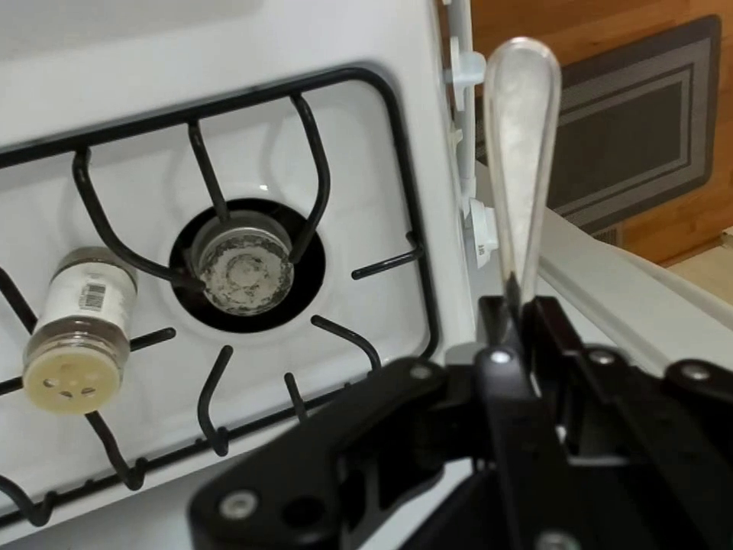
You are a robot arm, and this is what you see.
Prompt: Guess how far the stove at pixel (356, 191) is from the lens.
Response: 373 millimeters

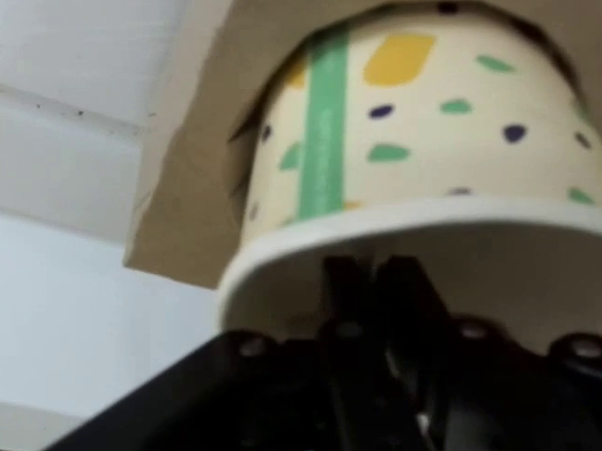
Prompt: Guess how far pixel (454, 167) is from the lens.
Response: 129 millimeters

